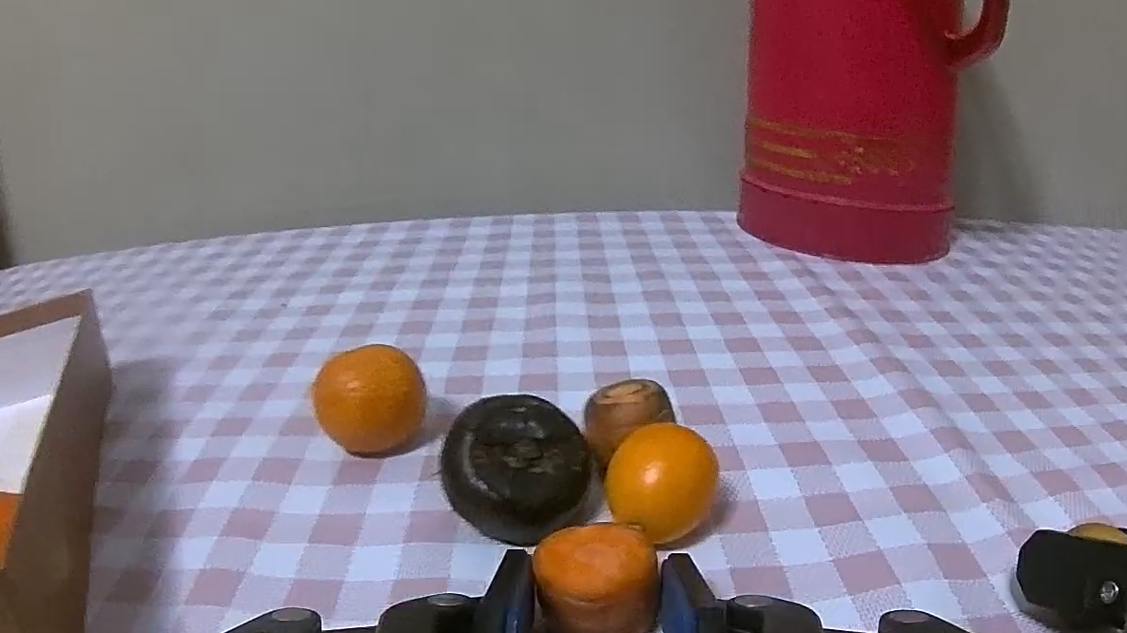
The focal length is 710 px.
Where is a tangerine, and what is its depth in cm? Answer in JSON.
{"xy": [369, 399], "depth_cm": 21.9}
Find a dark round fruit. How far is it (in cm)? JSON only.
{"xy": [519, 468], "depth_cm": 19.0}
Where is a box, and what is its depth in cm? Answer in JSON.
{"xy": [63, 466], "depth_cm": 17.1}
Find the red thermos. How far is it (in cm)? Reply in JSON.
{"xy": [862, 28], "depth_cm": 35.1}
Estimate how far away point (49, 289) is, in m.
0.411
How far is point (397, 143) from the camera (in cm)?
50.6
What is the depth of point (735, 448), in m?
0.236
